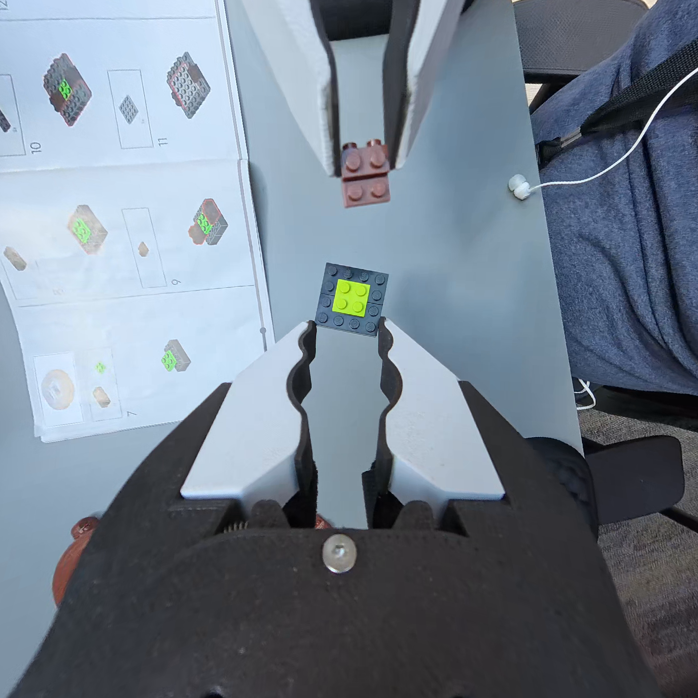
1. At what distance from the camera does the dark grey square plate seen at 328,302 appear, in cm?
14.6 centimeters from the camera.
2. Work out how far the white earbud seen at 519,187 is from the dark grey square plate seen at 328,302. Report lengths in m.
That's roughly 0.211 meters.
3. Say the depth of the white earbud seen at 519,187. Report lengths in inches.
Approximately 9.5 inches.
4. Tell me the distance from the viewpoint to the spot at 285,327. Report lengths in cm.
It's 23.5 centimeters away.
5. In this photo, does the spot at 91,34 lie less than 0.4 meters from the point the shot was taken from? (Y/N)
Y
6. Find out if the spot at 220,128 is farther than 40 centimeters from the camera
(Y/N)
N
